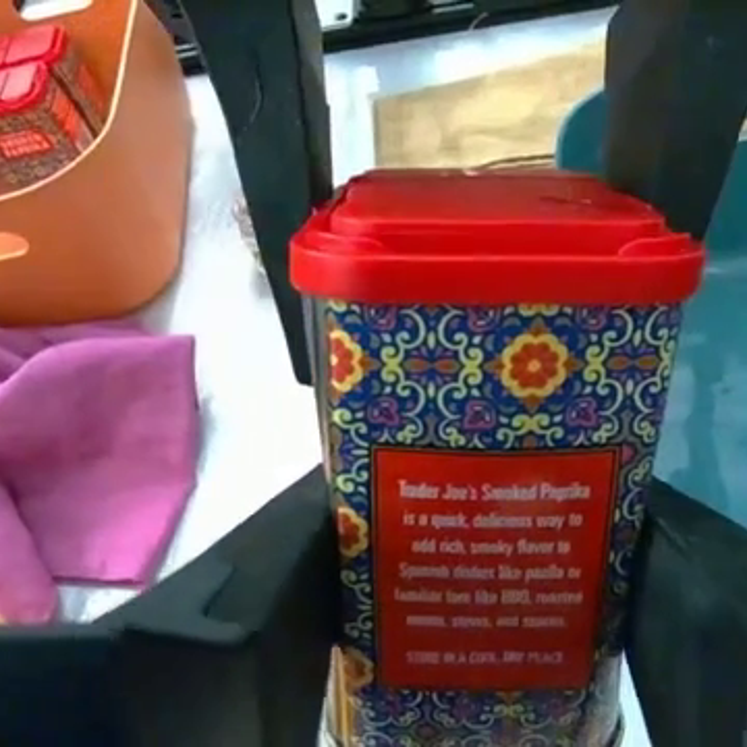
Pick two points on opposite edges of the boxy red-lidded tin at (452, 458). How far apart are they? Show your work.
Actual size ~ 3.7 cm
Edge pixels: (324, 458), (652, 458)
Size in pixels = 652 - 324 = 328 px
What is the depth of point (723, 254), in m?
0.372
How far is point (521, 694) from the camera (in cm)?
8.6
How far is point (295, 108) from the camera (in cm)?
8.8
